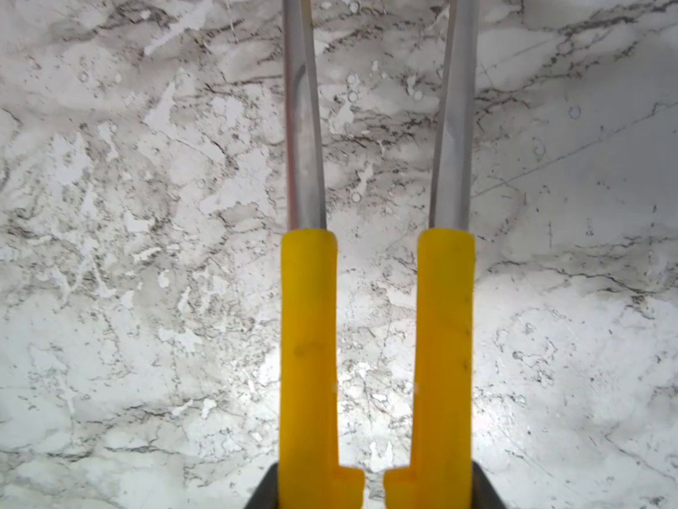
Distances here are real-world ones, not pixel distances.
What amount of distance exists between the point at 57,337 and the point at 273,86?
0.189 meters

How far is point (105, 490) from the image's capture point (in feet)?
0.821

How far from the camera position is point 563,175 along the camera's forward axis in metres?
0.182

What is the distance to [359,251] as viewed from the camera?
0.676 feet

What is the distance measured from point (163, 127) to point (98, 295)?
0.099 meters

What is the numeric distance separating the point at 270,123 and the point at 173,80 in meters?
0.059

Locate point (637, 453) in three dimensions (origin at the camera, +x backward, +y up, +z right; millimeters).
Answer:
(-182, -93, 151)

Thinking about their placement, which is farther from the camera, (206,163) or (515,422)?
(206,163)

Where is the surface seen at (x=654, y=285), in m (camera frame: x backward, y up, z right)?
(-0.175, -0.014, 0.153)

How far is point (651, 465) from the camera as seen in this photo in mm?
181

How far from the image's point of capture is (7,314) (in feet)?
0.841

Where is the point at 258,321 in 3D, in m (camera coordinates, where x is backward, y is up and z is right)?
(-0.221, -0.034, -0.043)

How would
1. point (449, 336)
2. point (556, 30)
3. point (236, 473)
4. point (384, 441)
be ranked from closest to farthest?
point (449, 336) < point (556, 30) < point (384, 441) < point (236, 473)

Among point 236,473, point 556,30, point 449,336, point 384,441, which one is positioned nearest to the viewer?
point 449,336

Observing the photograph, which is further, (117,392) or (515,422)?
(117,392)

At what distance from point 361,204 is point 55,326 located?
197mm

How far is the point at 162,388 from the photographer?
23.7 cm

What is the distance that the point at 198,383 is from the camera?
9.13 inches

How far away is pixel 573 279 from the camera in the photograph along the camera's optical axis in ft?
0.602

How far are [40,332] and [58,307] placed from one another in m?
0.020

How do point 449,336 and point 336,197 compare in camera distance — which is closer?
point 449,336

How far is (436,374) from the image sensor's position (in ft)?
0.247

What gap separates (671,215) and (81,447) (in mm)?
347
